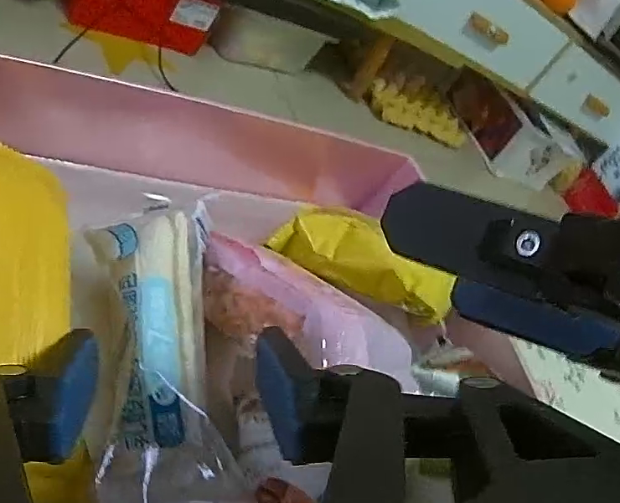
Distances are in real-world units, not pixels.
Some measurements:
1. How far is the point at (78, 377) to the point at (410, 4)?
The distance from the point at (78, 377) to the point at (410, 4) is 1055 mm.
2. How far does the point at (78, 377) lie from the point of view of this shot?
Seen from the camera, the point at (78, 377) lies at a depth of 112 mm.
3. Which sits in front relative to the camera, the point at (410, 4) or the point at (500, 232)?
Between the point at (410, 4) and the point at (500, 232), the one more in the foreground is the point at (500, 232).
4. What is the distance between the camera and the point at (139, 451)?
The estimated depth of the point at (139, 451) from the camera is 148 mm.
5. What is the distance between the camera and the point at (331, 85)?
The range from the camera to the point at (331, 85) is 1219 mm.
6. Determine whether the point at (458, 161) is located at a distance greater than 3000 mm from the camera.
No
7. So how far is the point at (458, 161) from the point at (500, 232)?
The real-world distance between the point at (458, 161) and the point at (500, 232) is approximately 1325 mm.
